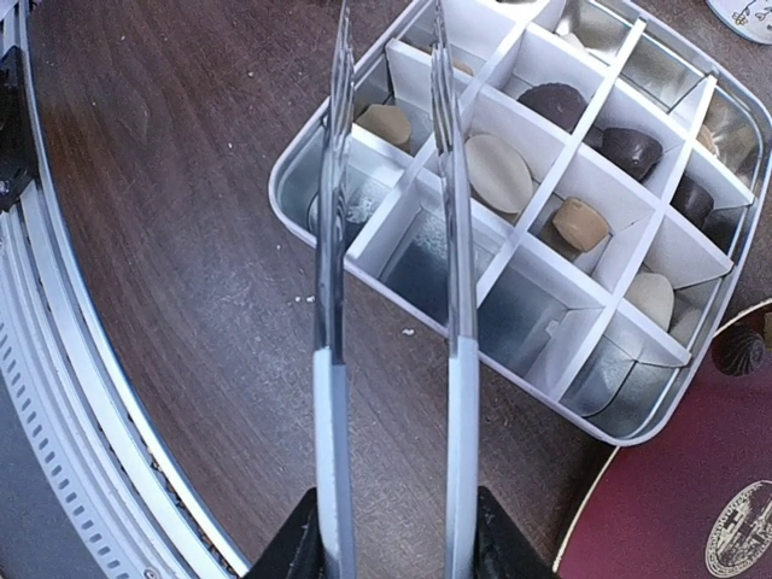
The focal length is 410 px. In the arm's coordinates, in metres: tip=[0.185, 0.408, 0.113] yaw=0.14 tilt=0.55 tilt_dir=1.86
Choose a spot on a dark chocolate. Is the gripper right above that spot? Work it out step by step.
Dark chocolate: pixel (736, 350)
Going straight down, the gripper lands at: (416, 425)
Gap right in the picture: about 0.173 m
Gap up in the picture: about 0.027 m
Picture right, in the arm's axes = (cos(yaw), sin(yaw)) = (cos(0.14), sin(0.14)) = (0.990, 0.140)
Picture up, in the arm's axes = (-sin(yaw), cos(yaw)) = (-0.140, 0.990)
Move = gap right * picture right + gap up * picture up = 0.173 * (0.990, 0.140) + 0.027 * (-0.140, 0.990) = (0.167, 0.051) m
New position = tip + move = (0.185, 0.408) + (0.167, 0.051) = (0.352, 0.459) m
Length of the move = sqrt(0.167^2 + 0.051^2) = 0.175 m
Lined up (within 0.02 m)? 0.175 >= 0.02, so no
